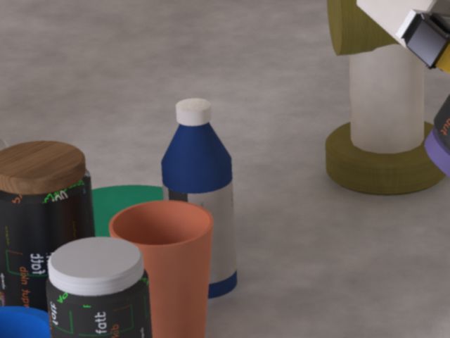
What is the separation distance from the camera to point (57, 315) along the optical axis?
55.75 inches

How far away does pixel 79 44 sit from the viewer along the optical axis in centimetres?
225.1

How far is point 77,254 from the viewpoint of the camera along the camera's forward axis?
1430mm

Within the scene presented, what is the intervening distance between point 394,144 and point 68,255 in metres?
0.505

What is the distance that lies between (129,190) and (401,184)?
0.265 meters

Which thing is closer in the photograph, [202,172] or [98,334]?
[98,334]

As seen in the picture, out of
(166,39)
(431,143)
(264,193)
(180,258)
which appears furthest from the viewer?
(166,39)

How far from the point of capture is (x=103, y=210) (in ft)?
5.969

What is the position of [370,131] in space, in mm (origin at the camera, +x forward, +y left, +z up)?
(1838, -142, 37)

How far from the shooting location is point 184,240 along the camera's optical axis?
1590mm

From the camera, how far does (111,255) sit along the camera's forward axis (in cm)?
142.6

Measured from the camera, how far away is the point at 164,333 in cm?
155.3

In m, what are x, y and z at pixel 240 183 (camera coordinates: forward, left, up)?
(1.877, -0.016, -0.014)

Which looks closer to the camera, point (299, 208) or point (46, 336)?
point (46, 336)

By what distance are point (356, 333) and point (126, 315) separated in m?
0.263

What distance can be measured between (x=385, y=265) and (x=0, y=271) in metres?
0.352

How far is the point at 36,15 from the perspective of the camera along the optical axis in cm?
235.2
